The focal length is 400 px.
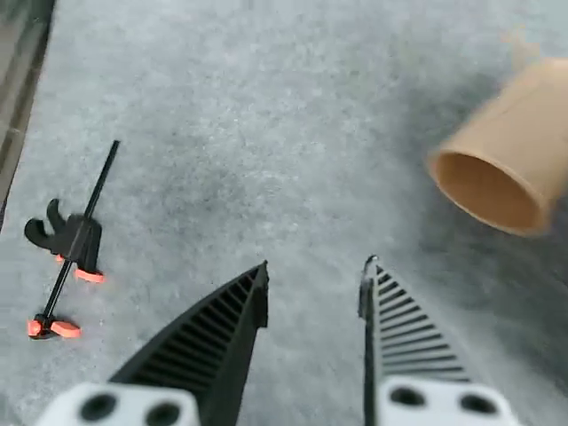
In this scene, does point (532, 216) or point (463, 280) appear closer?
point (532, 216)

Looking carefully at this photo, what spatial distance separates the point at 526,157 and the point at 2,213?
17.56 inches

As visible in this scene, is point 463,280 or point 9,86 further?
point 9,86

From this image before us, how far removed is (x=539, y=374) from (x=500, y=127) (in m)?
0.145

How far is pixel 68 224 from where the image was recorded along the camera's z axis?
0.354 meters

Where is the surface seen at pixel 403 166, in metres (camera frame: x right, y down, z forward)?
(0.084, -0.033, 0.285)

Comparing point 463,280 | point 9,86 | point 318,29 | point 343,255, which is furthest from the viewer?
point 9,86

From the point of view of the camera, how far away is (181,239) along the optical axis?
32.7 centimetres

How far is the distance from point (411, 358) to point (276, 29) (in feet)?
1.023

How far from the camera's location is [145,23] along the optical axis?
0.378 metres

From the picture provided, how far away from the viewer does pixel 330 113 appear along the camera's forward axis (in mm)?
310

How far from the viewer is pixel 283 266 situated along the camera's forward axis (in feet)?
0.968

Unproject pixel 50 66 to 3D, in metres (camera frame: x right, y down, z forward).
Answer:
(-0.238, -0.149, 0.408)

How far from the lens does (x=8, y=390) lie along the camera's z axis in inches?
13.69

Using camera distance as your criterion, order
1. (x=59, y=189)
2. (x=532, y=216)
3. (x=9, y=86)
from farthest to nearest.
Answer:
(x=9, y=86) → (x=59, y=189) → (x=532, y=216)

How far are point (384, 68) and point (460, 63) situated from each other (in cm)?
5.2

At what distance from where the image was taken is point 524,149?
208 millimetres

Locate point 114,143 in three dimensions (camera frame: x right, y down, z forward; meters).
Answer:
(-0.154, -0.063, 0.365)

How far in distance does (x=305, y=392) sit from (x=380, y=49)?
0.837 feet

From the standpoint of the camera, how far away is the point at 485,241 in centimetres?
25.8

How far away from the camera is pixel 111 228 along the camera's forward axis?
1.150ft

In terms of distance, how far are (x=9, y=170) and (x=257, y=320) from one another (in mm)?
395

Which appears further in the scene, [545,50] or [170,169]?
[170,169]
